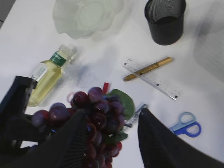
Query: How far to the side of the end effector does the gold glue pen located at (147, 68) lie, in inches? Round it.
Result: right 4
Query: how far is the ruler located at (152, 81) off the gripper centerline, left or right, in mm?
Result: right 108
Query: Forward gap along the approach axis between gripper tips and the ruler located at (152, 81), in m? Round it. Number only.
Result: 0.28
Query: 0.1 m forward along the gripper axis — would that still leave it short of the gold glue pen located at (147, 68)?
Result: Yes.
